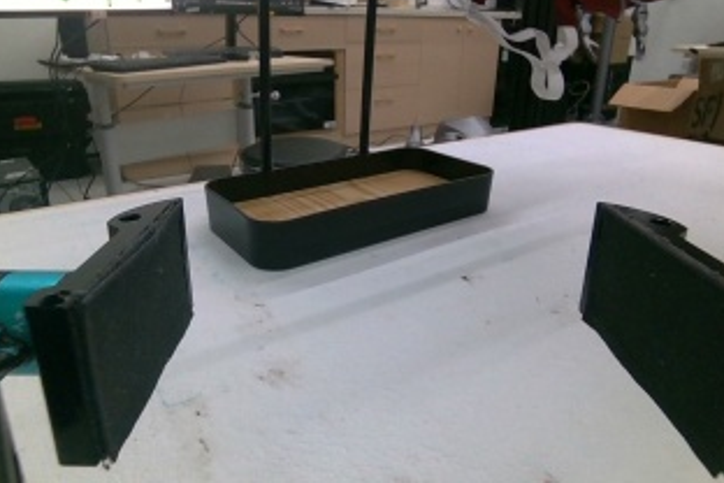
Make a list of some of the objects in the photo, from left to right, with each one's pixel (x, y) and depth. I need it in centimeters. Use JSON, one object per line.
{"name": "wooden drawer cabinet", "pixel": [112, 33], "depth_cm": 226.7}
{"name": "black keyboard", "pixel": [121, 66], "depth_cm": 139.6}
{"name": "wooden drawer cabinet", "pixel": [288, 33], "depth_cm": 270.7}
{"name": "wooden drawer cabinet", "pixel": [388, 29], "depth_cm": 303.3}
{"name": "wooden drawer cabinet", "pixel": [393, 63], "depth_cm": 311.6}
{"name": "wooden drawer cabinet", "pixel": [393, 107], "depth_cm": 321.0}
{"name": "cardboard box", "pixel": [623, 38], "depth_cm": 349.8}

